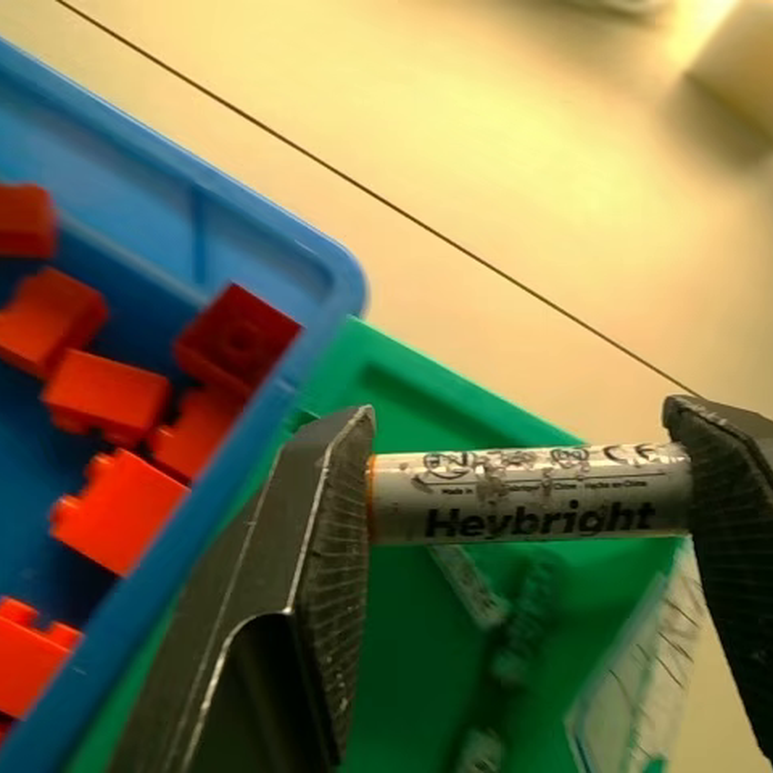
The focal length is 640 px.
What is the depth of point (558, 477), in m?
0.09
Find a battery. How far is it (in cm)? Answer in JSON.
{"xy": [529, 495], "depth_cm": 9.4}
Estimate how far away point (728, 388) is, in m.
0.30
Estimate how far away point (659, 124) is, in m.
0.37
